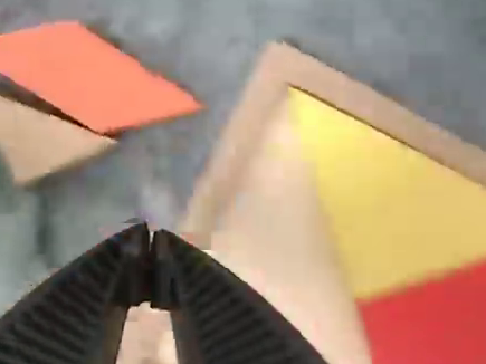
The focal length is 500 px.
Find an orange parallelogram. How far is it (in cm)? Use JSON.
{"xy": [79, 70], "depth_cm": 15.4}
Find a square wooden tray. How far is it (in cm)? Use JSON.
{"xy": [238, 133], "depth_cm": 15.7}
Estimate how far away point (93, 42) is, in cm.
15.3
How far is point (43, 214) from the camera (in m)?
0.165
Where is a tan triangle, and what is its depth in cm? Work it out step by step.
Pixel: (30, 141)
Opposite edges: (18, 184), (46, 113)
Size in the image = sqrt((46 - 18)^2 + (184 - 113)^2) = 76 px
Real size ≈ 2.4 cm
Distance = focal length * real size / size in the image = 500 * 2.4 / 76 = 15.8 cm
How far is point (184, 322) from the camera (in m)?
0.097
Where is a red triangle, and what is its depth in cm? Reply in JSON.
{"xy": [449, 338], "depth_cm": 16.0}
